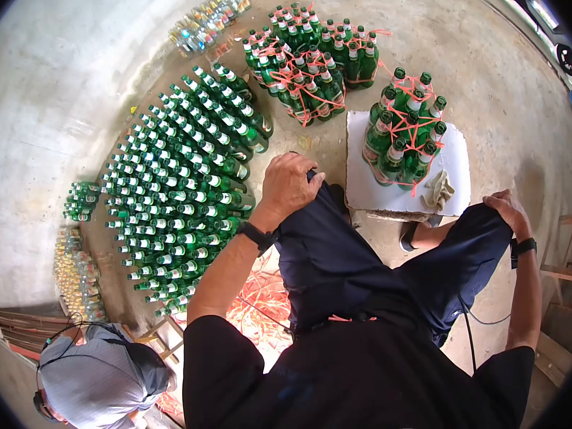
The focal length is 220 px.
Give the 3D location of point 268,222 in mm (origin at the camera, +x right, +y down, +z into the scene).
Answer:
(-31, 14, 376)

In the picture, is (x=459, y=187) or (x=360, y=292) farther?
(x=459, y=187)

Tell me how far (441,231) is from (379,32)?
0.73 meters

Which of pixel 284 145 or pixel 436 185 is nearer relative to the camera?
pixel 436 185

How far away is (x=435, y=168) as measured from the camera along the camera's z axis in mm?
583

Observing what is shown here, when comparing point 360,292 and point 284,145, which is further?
point 284,145

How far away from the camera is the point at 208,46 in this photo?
1064 millimetres

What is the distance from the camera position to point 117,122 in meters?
1.11

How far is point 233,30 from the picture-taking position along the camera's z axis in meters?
1.07

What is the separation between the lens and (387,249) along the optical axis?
802 millimetres

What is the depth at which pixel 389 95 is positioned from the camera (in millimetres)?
388

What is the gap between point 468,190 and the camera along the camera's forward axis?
1.802 feet

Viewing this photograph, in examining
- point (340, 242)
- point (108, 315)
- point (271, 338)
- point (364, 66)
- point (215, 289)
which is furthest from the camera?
point (108, 315)

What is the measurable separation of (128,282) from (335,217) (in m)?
1.38

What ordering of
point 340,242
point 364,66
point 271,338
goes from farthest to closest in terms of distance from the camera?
point 271,338 > point 364,66 > point 340,242

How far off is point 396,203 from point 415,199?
0.213 feet

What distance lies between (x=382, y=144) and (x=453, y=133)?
1.232 ft

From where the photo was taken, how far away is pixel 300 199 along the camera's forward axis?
38.4 centimetres

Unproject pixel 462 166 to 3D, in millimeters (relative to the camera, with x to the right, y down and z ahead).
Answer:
(595, -153, 546)

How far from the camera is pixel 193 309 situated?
1.111ft

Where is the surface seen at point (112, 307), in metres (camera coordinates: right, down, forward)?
(-1.329, 0.735, 1.187)

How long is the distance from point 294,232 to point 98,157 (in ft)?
5.34

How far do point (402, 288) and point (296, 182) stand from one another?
0.31 meters
